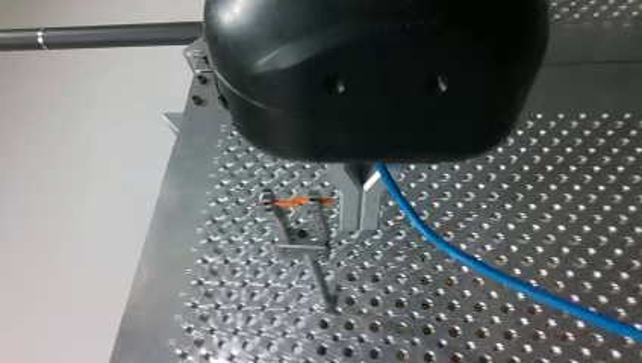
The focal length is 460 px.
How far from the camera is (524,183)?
408mm

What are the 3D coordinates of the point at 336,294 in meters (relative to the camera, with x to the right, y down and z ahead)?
(0.009, 0.081, 0.379)

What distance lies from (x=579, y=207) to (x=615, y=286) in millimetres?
71

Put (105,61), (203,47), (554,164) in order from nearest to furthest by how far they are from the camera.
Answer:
(554,164)
(203,47)
(105,61)

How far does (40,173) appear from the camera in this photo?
0.520 m

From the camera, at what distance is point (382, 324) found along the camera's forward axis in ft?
1.187

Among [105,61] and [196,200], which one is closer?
[196,200]

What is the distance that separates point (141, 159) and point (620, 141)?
19.03 inches

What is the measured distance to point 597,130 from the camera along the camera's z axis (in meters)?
0.427

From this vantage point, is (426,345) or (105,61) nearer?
(426,345)

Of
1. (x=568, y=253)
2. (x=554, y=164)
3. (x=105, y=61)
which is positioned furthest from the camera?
(x=105, y=61)

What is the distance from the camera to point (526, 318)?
35.1cm

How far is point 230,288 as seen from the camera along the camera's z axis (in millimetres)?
392

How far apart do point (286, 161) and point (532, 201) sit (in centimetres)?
22.6

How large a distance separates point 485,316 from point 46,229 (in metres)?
0.434

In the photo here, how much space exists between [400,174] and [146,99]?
1.100 ft

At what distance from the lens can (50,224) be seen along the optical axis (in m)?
0.481

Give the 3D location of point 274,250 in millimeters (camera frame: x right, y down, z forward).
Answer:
(-45, 48, 404)

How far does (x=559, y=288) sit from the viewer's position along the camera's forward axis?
0.359 m

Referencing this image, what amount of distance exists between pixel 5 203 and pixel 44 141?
8.7cm

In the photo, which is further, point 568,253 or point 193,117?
point 193,117

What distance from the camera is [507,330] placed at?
1.146 feet

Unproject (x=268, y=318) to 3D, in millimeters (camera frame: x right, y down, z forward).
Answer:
(-47, 100, 375)
